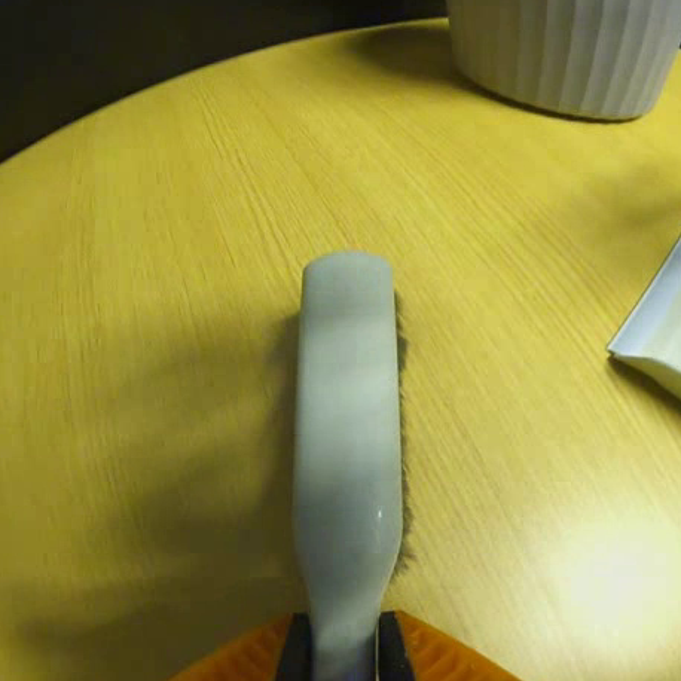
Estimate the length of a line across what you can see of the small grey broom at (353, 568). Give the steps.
Real span: about 2.7 cm
Opposite edges: (299, 568), (394, 568)
Span in the image = 394 - 299 = 95 px
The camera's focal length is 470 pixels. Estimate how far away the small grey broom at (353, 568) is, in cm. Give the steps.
Depth = focal length * real span / span in the image = 470 * 2.7 / 95 = 13.4 cm
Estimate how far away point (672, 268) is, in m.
0.208
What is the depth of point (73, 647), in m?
0.187
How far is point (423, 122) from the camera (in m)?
0.278
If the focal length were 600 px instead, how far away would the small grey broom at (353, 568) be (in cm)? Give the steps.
Depth = focal length * real span / span in the image = 600 * 2.7 / 95 = 17.1 cm
